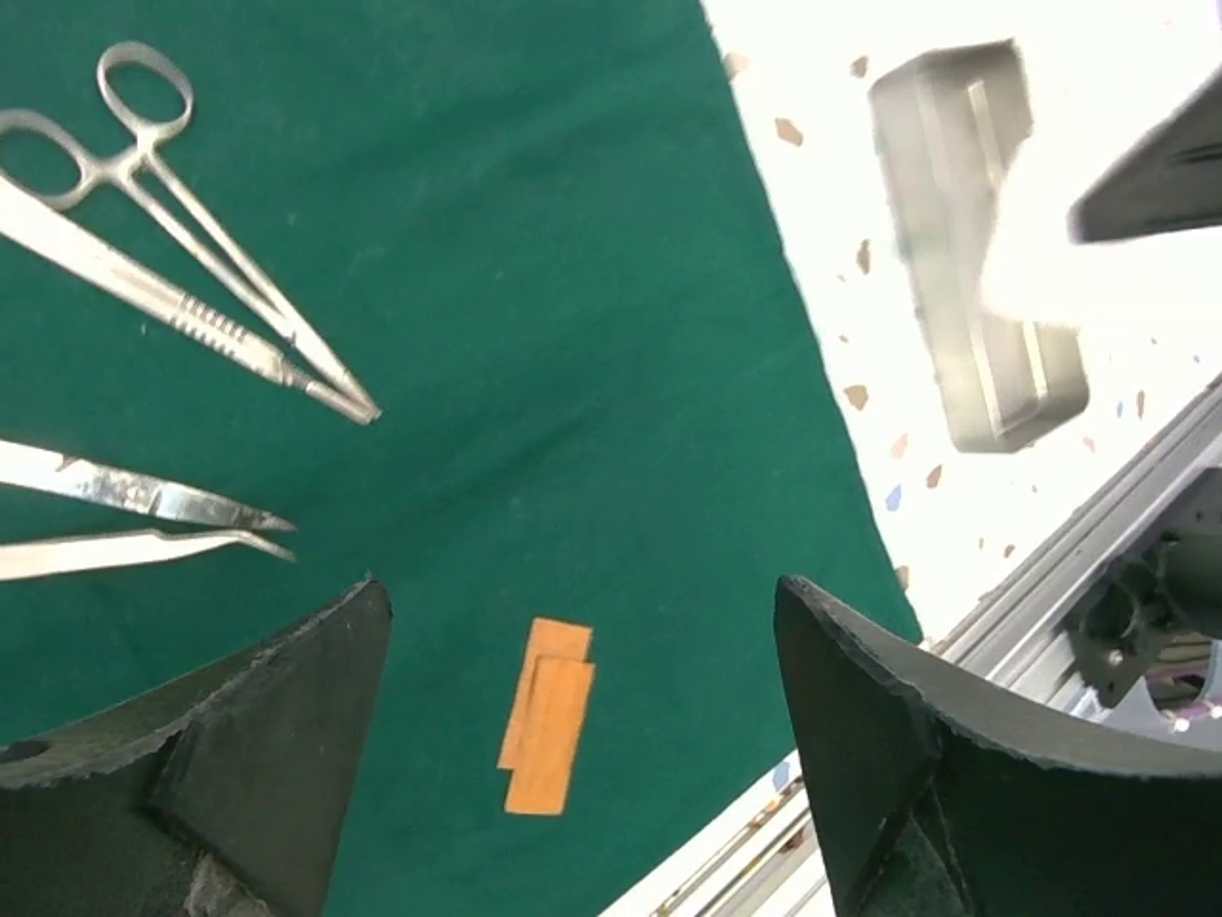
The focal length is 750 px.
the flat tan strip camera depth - 28.4 cm.
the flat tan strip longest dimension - 5.9 cm.
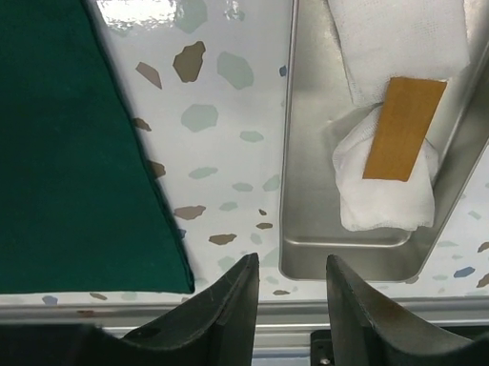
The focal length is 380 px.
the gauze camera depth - 14.9 cm.
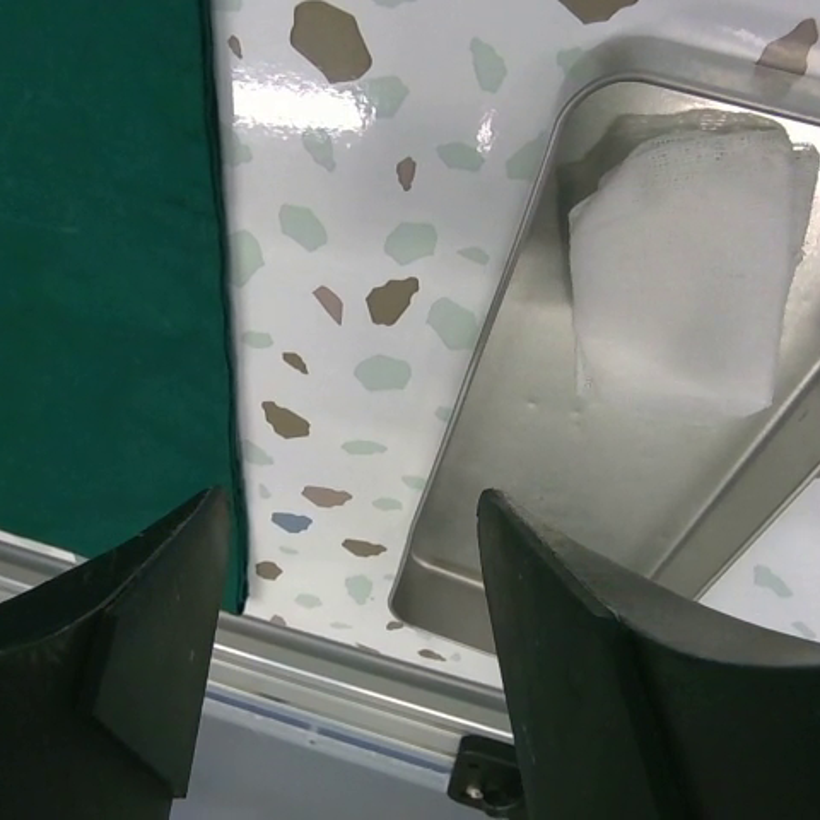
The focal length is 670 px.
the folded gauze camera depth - 15.7 cm.
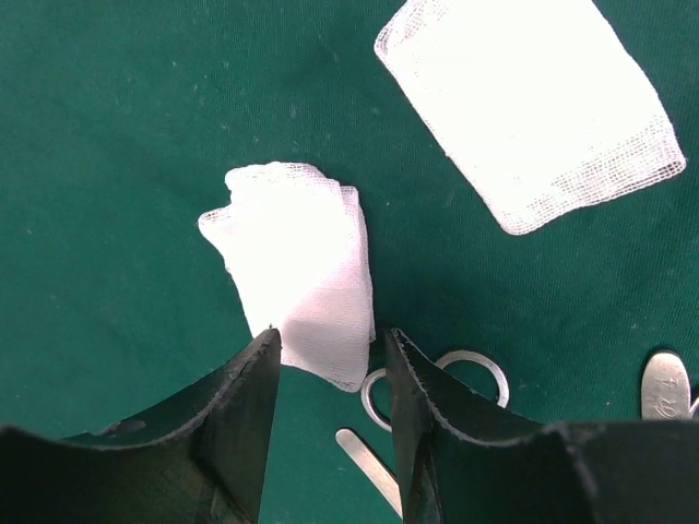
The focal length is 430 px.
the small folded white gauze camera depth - 14.4 cm.
